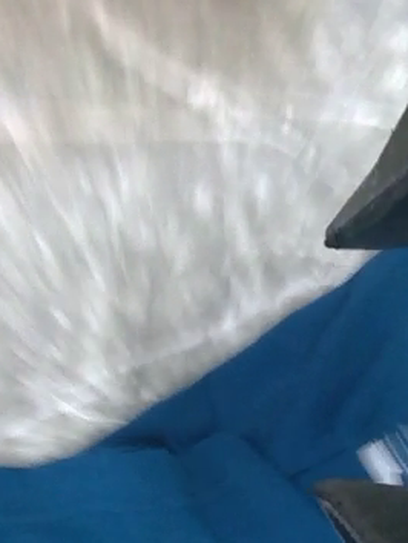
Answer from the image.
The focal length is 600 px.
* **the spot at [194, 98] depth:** 38.5 cm
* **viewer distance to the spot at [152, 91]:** 38.7 cm
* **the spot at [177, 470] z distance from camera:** 26.6 cm
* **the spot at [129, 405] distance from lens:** 29.5 cm
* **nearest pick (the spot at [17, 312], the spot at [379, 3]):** the spot at [17, 312]
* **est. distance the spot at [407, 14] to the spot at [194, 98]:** 16.4 cm
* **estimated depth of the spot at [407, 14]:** 41.8 cm
